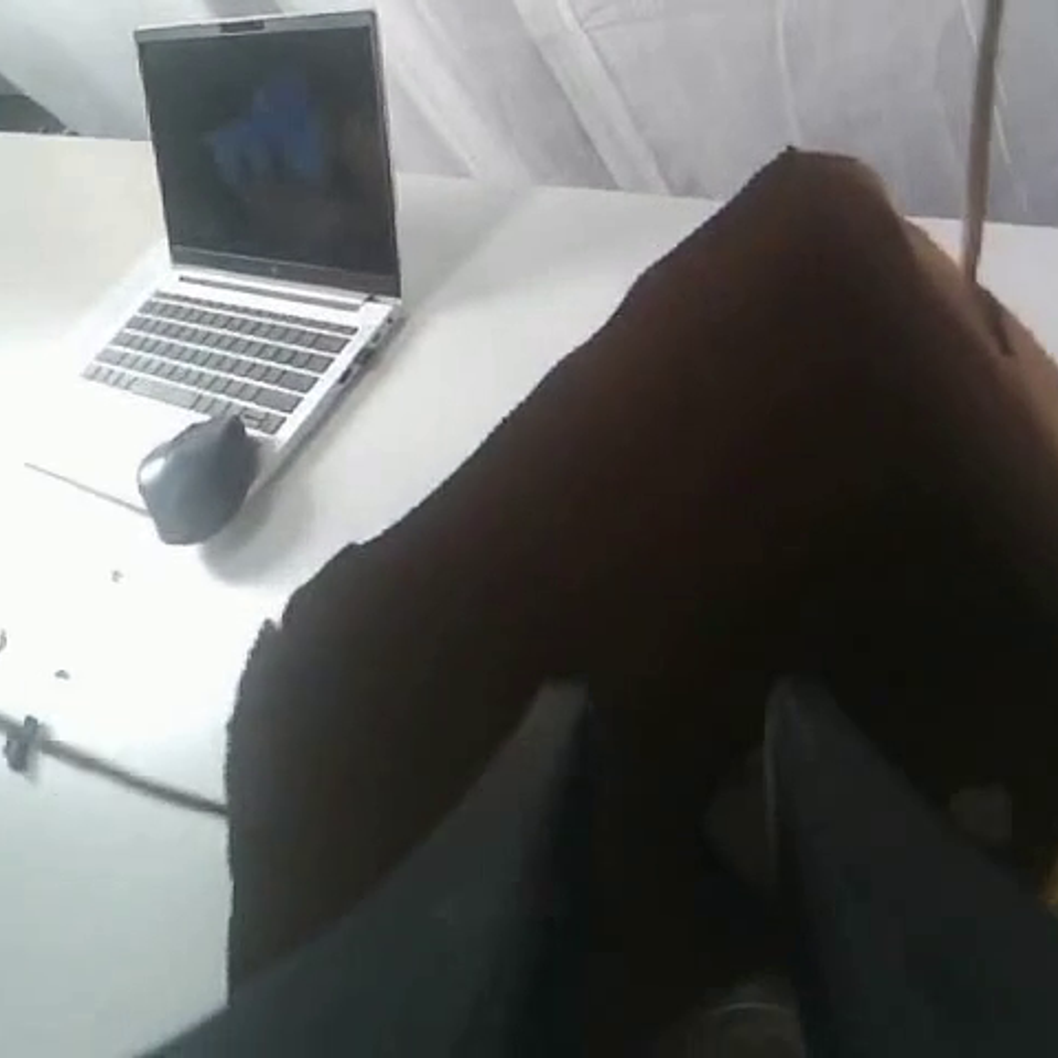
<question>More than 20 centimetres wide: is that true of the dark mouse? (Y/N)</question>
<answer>N.</answer>
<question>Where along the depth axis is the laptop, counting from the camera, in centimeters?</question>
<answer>85.5 centimetres.</answer>
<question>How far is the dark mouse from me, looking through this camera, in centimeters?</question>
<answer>69.3 centimetres.</answer>
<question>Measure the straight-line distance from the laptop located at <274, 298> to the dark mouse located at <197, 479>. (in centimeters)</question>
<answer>21.5 centimetres.</answer>
